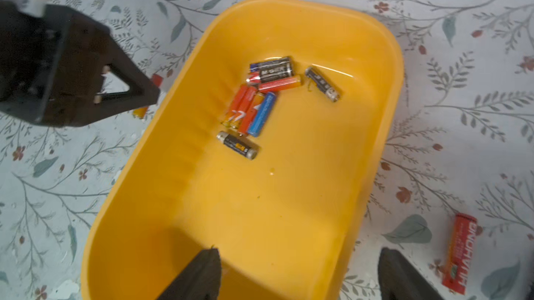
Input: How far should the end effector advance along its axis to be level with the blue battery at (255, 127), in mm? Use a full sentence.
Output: The approach depth from the fingertips to the blue battery at (255, 127) is about 146mm.
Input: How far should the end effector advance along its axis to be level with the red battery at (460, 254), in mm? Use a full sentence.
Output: The approach depth from the fingertips to the red battery at (460, 254) is about 52mm.
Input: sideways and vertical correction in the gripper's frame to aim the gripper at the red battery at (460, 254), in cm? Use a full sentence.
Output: To line the gripper up with the red battery at (460, 254) in its own frame, it should move 11cm to the right and 6cm down.
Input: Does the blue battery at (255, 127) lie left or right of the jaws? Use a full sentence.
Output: Compared with the jaws, the blue battery at (255, 127) is off to the left.
